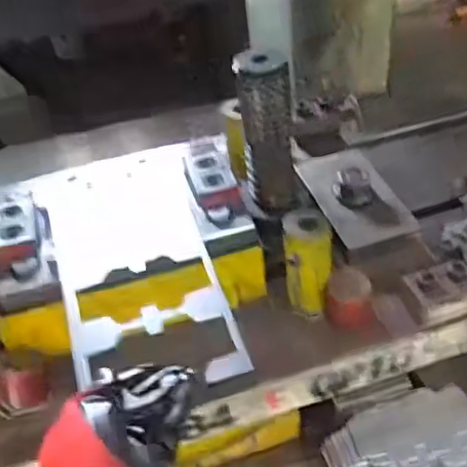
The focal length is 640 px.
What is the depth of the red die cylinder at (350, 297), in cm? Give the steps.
Opposite edges: (349, 265), (349, 329)
Actual span ≈ 5.8 cm
Span in the image = 329 − 265 = 64 px
Depth = focal length × actual span / span in the image = 640 × 5.8 / 64 = 58.0 cm
